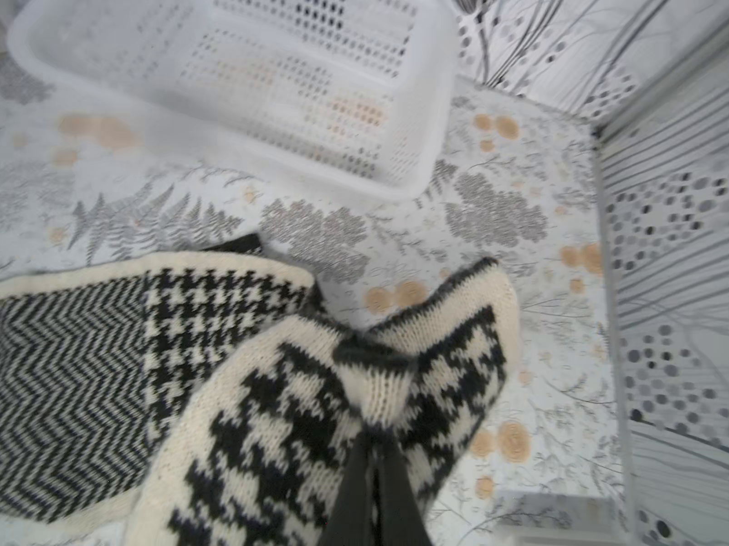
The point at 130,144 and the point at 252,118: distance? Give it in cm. 13.3 cm
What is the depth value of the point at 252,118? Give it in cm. 37.8 cm
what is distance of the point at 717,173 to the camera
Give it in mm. 371 mm
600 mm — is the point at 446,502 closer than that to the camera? yes
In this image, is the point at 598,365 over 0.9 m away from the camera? no
